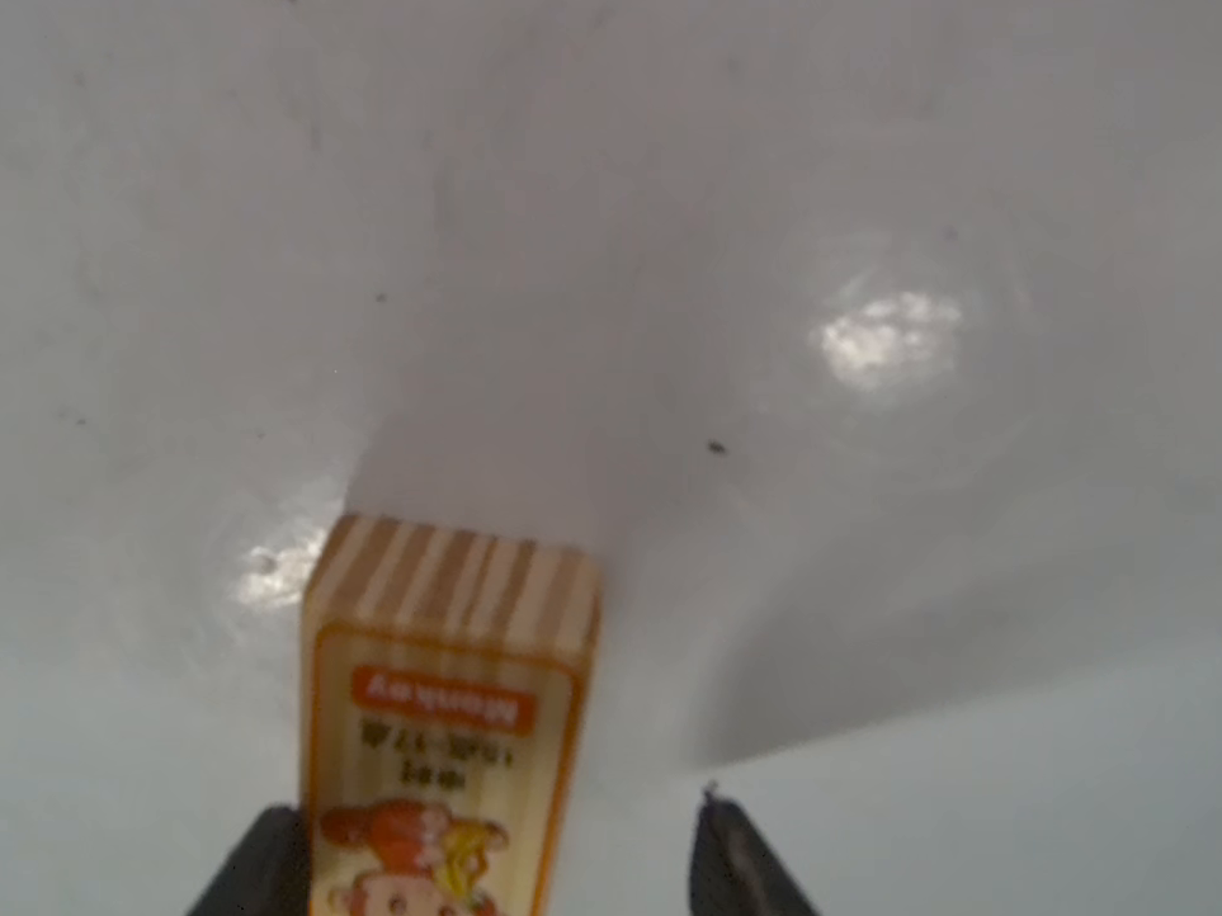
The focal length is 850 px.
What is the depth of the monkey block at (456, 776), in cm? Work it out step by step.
Real size ≈ 2.7 cm
Edges: (302, 749), (567, 796)
Size in the image = √((567 - 302)² + (796 - 749)²) = 269 px
Depth = focal length · real size / size in the image = 850 · 2.7 / 269 = 8.5 cm
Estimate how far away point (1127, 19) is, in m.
0.067
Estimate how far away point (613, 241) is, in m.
0.079
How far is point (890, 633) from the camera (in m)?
0.092
